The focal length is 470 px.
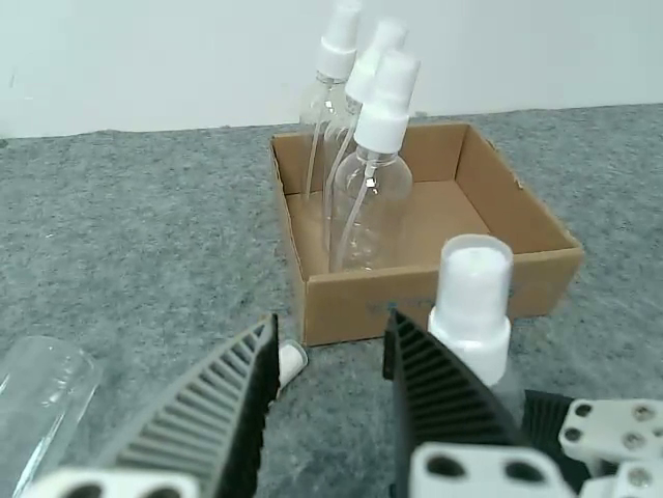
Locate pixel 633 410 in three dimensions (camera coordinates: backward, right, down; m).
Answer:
(-0.145, 0.095, 0.049)

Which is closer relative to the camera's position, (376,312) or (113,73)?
(376,312)

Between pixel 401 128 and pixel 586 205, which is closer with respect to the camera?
pixel 401 128

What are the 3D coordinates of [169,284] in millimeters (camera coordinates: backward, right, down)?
(-307, -105, 22)

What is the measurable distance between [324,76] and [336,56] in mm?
15

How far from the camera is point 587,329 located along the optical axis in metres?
0.285

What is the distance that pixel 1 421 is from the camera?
0.234 meters

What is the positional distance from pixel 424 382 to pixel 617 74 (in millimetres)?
543

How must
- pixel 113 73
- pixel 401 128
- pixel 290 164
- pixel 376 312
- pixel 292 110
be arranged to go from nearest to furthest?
pixel 401 128 → pixel 376 312 → pixel 290 164 → pixel 113 73 → pixel 292 110

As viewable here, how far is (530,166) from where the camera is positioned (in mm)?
427

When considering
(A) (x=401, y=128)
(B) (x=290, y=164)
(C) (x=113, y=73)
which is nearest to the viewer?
(A) (x=401, y=128)

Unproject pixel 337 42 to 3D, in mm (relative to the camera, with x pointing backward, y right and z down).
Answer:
(-270, 4, -121)

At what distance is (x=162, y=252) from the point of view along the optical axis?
1.084 ft

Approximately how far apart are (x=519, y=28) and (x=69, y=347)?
464mm

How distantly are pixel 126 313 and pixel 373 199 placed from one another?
16.8 centimetres

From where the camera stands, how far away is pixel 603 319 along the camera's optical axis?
292 millimetres

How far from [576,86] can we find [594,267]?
270mm

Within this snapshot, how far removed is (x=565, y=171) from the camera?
1.386 feet

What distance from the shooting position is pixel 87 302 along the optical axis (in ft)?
0.968

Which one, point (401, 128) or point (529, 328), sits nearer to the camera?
point (401, 128)

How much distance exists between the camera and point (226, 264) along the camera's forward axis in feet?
1.059

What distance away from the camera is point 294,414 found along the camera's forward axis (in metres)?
0.239

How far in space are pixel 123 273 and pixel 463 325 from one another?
0.775 ft
